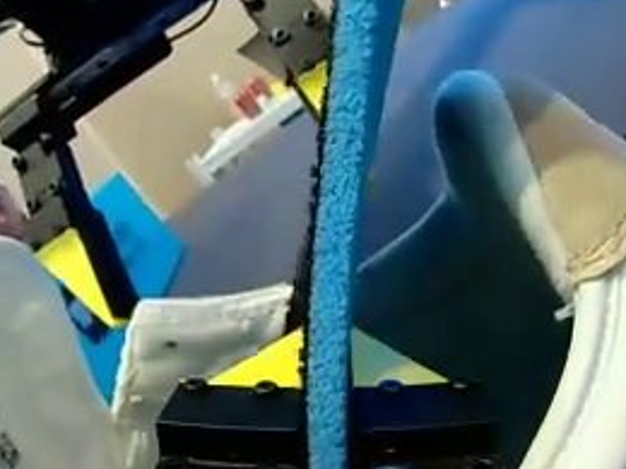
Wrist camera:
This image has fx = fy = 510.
The point at x=482, y=92: more than 2 inches from the lens or not?
(a) No
(b) Yes
(b) Yes
the point at x=131, y=116 or the point at x=482, y=152 nearer to camera
(a) the point at x=131, y=116
(b) the point at x=482, y=152
(b) the point at x=482, y=152
If I drew a straight line from the point at x=509, y=119 to the point at x=482, y=152, how long would it be? In inches, please.
0.3 inches.
Distance from the point at x=482, y=92 to the point at x=225, y=34?
(a) 51.5 inches
(b) 91.1 inches
(b) 91.1 inches
What depth does the camera see the point at x=155, y=265 at?
(a) 23.0 inches
(b) 36.5 inches
(a) 23.0 inches
Along the viewing direction, how far away is the point at x=509, y=119?
(a) 3.4 inches
(b) 5.8 inches
(a) 3.4 inches
